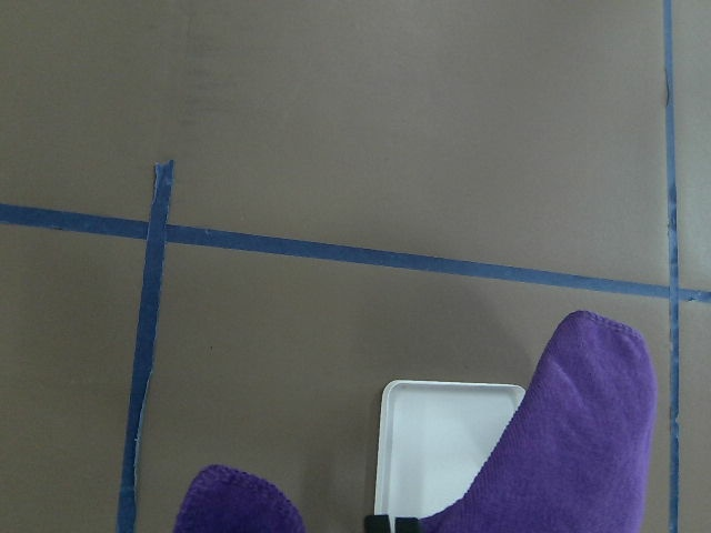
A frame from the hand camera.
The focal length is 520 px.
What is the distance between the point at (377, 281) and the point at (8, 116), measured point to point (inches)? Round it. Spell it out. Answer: nine inches
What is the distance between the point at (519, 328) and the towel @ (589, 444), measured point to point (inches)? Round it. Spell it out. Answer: five inches
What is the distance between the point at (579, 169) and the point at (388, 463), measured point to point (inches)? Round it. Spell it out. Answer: ten inches
